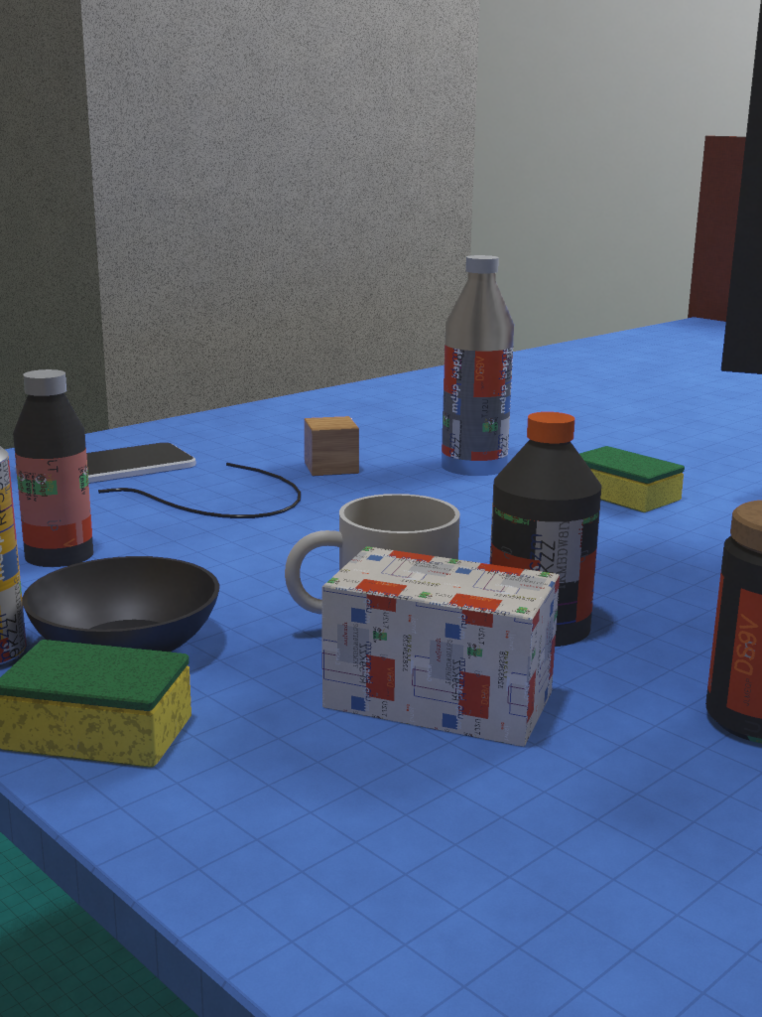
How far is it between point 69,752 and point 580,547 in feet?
1.09

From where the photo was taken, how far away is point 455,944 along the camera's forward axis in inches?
18.89

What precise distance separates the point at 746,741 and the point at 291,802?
0.839ft

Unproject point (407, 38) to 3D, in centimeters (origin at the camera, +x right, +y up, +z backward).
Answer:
(4.3, 77.6, -190.8)

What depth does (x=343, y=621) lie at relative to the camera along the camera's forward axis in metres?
0.65

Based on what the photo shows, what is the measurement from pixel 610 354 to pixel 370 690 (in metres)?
1.14

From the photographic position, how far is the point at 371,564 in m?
0.68

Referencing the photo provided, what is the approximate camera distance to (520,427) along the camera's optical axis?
4.201ft

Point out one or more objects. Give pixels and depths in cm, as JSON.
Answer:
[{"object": "bottle", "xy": [477, 374], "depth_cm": 107.4}]

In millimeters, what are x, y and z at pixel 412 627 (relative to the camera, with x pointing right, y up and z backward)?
(17, -65, -632)

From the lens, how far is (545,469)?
2.378 feet

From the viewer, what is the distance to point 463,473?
1107 mm

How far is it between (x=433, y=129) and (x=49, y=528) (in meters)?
1.36

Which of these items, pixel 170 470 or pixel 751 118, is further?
pixel 170 470

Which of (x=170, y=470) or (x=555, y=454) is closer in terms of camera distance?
(x=555, y=454)

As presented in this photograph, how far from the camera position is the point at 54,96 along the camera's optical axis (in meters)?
1.61

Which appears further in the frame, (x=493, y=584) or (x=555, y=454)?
(x=555, y=454)

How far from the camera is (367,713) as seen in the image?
0.66 m
